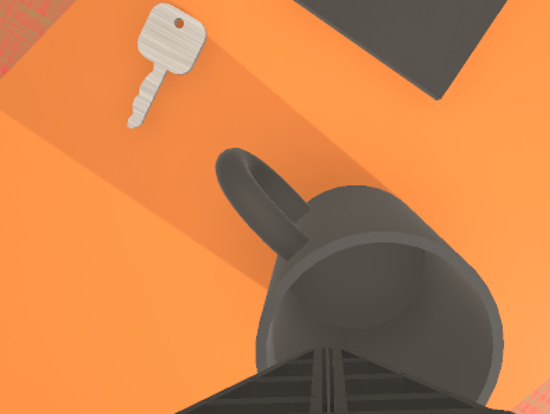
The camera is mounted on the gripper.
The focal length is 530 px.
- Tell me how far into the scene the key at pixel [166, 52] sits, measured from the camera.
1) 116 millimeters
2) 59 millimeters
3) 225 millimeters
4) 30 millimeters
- 3
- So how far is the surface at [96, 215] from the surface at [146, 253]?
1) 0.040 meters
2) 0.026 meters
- 2
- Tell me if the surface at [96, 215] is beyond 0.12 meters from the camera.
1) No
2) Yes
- 2
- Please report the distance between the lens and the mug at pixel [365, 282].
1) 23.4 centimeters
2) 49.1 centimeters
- 1
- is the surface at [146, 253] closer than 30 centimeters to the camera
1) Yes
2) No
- 1
